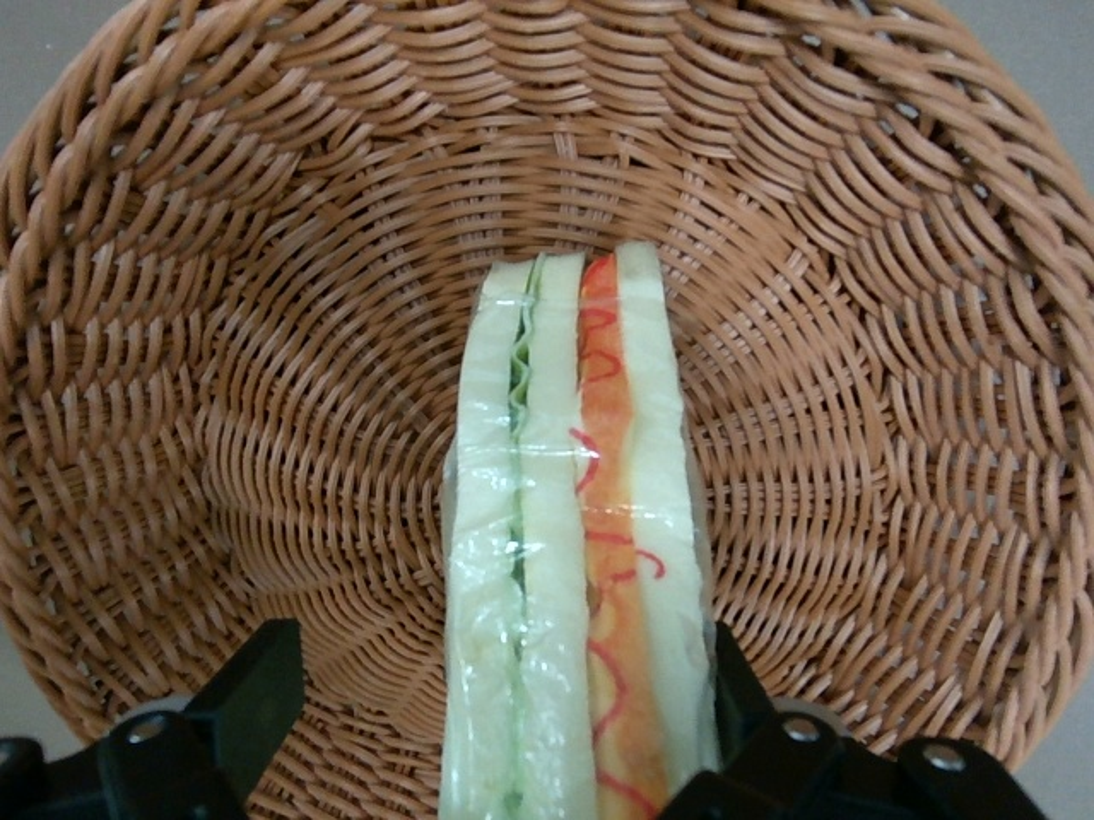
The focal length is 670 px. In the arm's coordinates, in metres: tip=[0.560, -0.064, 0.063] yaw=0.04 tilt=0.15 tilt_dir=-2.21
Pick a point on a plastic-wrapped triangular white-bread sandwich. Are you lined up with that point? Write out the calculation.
Plastic-wrapped triangular white-bread sandwich: pixel (573, 566)
Spot straight below the gripper: (502, 631)
Gap right in the image: about 0.019 m
Gap up in the image: about 0.034 m
Image right, in the arm's axes = (cos(yaw), sin(yaw)) = (cos(0.04), sin(0.04)) = (0.999, 0.040)
Image up, in the arm's axes = (-sin(yaw), cos(yaw)) = (-0.040, 0.999)
Move = gap right * image right + gap up * image up = 0.019 * (0.999, 0.040) + 0.034 * (-0.040, 0.999) = (0.018, 0.035) m
New position = tip + move = (0.560, -0.064) + (0.018, 0.035) = (0.578, -0.029) m
Length of the move = sqrt(0.018^2 + 0.035^2) = 0.039 m
Lined up (within 0.02 m)? 0.039 >= 0.02, so no
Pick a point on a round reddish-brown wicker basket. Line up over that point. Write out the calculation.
Round reddish-brown wicker basket: pixel (207, 342)
Spot straight below the gripper: (502, 631)
Gap right in the image: about -0.097 m
Gap up in the image: about 0.064 m
Image right, in the arm's axes = (cos(yaw), sin(yaw)) = (cos(0.04), sin(0.04)) = (0.999, 0.040)
Image up, in the arm's axes = (-sin(yaw), cos(yaw)) = (-0.040, 0.999)
Move = gap right * image right + gap up * image up = -0.097 * (0.999, 0.040) + 0.064 * (-0.040, 0.999) = (-0.099, 0.060) m
New position = tip + move = (0.560, -0.064) + (-0.099, 0.060) = (0.461, -0.004) m
Length of the move = sqrt((-0.099)^2 + 0.060^2) = 0.116 m
Lined up to begin with (within 0.02 m)? 0.116 >= 0.02, so no
